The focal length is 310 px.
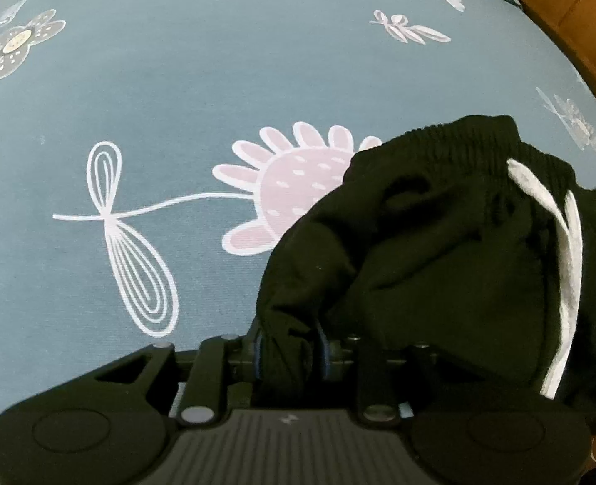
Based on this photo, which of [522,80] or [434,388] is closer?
[434,388]

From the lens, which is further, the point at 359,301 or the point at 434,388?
the point at 359,301

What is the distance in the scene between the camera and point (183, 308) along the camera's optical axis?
16.2 centimetres

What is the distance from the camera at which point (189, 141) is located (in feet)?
0.657

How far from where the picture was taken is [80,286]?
15.3cm

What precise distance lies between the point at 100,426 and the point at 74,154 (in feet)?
0.696

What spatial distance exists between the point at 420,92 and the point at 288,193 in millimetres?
187

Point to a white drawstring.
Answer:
(567, 260)

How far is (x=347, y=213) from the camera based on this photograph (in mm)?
135

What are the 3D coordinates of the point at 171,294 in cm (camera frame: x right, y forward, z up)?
(-7.1, 16.4, -2.9)

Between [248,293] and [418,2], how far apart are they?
1.745 ft

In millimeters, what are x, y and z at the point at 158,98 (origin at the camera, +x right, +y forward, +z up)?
(-110, 210, 116)

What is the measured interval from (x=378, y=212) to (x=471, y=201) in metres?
0.055

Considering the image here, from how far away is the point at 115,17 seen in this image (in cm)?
24.9

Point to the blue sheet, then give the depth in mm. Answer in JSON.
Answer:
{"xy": [167, 94], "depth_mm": 213}

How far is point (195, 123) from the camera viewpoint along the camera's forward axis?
206 millimetres

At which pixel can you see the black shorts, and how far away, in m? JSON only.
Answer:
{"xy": [438, 251], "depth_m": 0.147}

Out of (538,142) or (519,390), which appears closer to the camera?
(519,390)

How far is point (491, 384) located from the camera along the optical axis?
6.0 cm

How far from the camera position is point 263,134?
8.39 inches
